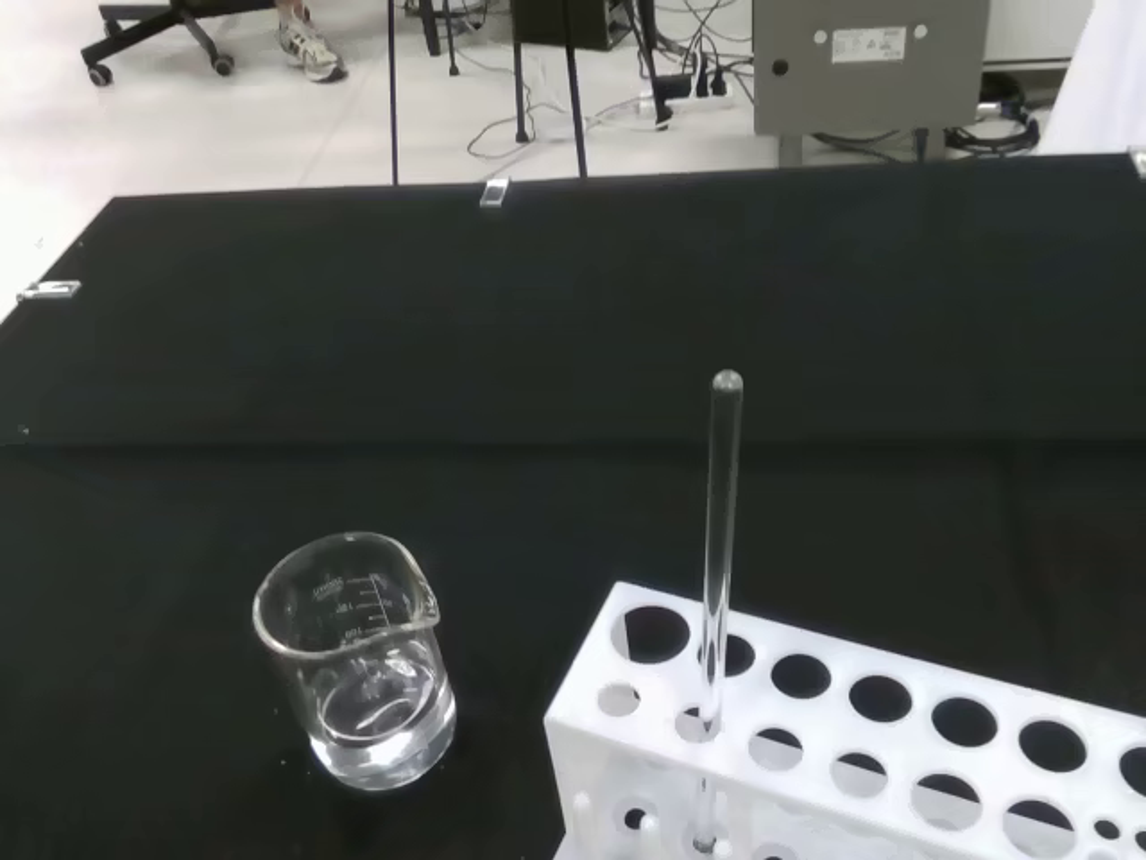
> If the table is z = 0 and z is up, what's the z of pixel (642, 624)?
5.6 centimeters
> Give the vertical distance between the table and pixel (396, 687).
5.3 centimeters
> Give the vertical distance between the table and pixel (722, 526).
19.5 centimeters
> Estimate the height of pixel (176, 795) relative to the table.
0.0 centimeters
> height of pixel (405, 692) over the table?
4.8 centimeters
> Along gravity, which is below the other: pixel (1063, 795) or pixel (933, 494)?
Pixel (933, 494)
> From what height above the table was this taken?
42.2 centimeters
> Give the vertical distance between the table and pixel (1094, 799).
8.7 centimeters
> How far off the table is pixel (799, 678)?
7.0 centimeters
